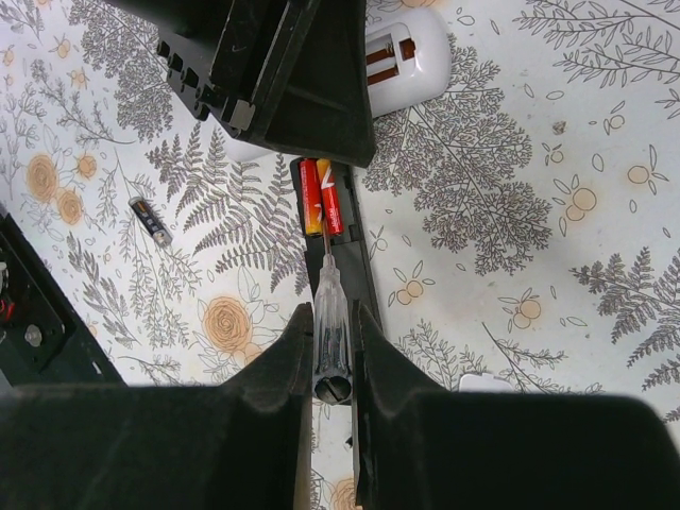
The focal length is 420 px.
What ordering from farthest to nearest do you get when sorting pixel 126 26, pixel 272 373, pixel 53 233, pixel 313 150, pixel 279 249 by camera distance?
pixel 53 233 > pixel 126 26 > pixel 279 249 > pixel 313 150 > pixel 272 373

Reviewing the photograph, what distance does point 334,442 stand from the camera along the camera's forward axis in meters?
0.27

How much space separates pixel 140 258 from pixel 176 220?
0.05 meters

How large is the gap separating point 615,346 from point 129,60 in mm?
357

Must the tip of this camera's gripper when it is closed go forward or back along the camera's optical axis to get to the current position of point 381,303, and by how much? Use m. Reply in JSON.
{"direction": "forward", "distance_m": 0.095}

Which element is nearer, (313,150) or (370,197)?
(313,150)

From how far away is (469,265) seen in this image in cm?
22.4

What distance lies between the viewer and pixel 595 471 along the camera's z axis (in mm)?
30

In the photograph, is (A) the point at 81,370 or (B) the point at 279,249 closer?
(B) the point at 279,249

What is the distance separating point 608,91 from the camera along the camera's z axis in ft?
0.63

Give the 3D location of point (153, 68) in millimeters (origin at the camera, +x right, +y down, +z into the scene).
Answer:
(-132, -135, 292)

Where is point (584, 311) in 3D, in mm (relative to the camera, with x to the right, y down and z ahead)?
(121, 26, 205)

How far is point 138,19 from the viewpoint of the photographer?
0.962 feet

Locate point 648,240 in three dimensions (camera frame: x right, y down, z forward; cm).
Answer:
(14.3, -0.9, 19.2)

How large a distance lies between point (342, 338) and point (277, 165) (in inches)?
6.50

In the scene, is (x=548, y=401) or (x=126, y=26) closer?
(x=548, y=401)

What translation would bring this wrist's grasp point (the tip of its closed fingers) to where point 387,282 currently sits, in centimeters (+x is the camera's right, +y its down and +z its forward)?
(2.8, -0.6, 9.3)

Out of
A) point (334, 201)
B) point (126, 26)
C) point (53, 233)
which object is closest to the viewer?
point (334, 201)

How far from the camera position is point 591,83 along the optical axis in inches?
7.65

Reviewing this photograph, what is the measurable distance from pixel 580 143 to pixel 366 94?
0.349 ft

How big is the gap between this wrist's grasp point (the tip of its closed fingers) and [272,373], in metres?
0.07

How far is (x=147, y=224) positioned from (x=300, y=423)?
10.48 inches

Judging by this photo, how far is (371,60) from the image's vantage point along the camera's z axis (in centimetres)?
21.6

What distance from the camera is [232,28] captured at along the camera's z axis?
12.3 centimetres

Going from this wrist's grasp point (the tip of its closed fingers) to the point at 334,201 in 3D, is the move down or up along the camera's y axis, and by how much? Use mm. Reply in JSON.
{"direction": "up", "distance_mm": 51}

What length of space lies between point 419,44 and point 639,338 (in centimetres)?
17.7

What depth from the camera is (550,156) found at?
0.20m
